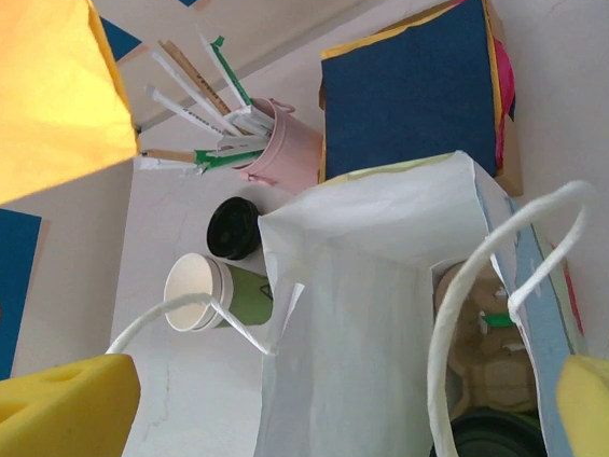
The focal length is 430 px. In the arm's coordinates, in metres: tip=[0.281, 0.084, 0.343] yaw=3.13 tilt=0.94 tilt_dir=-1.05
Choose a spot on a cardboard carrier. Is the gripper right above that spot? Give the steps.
Cardboard carrier: at (484, 360)
Where the gripper would land: (570, 362)
Offset right in the image ≈ -0.064 m
Offset up in the image ≈ 0.001 m
Image right, in the arm's axes = (cos(yaw), sin(yaw)) = (cos(3.13), sin(3.13)) = (-1.000, 0.012)
Image up, in the arm's axes = (-sin(yaw), cos(yaw)) = (-0.012, -1.000)
Move = offset right · image right + offset up · image up = -0.064 · (-1.000, 0.012) + 0.001 · (-0.012, -1.000) = (0.064, -0.002) m
Goal = tip + move = (0.281, 0.084) + (0.064, -0.002) = (0.345, 0.082) m
Distance to move = √(0.064² + (-0.002)²) = 0.064 m
Lined up (within 0.02 m)? 0.064 ≥ 0.02, so no
